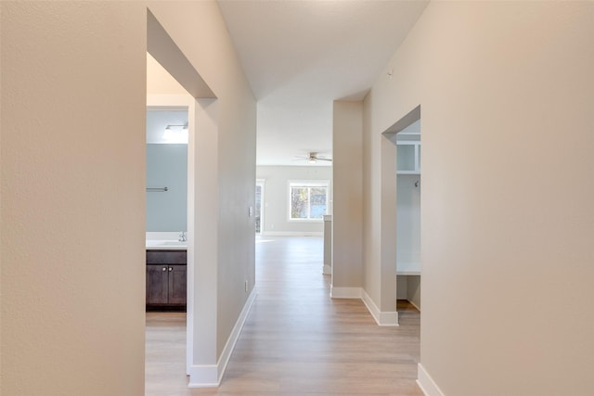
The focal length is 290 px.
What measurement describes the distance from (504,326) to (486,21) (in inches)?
54.1

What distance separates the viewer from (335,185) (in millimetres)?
4000

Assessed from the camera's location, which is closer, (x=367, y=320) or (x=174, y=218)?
(x=367, y=320)

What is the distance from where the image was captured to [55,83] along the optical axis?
675 millimetres

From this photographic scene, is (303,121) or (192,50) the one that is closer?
(192,50)

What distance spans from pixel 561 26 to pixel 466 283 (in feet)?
3.81

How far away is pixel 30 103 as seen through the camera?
61cm

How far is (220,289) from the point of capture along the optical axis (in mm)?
2150

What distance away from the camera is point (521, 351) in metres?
1.15

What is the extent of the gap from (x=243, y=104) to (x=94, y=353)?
2625mm

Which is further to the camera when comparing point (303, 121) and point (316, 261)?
point (316, 261)

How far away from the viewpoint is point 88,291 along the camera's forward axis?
789 mm

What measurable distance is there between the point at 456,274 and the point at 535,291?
0.55 meters

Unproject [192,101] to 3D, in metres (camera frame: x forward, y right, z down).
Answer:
(2.11, -0.75, -0.70)

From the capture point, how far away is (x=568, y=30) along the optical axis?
96cm

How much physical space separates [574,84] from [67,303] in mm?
1592

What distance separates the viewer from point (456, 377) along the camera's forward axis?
1.61 m

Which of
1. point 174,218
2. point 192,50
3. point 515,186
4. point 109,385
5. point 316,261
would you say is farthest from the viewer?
point 316,261

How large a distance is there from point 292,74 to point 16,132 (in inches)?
111

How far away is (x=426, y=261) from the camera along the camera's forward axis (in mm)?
2029

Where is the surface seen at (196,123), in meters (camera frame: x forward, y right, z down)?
(2.04, -0.70, -0.52)

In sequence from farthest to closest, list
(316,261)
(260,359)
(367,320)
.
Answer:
(316,261), (367,320), (260,359)

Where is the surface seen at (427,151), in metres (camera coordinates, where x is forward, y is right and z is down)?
(2.05, 0.91, -0.32)
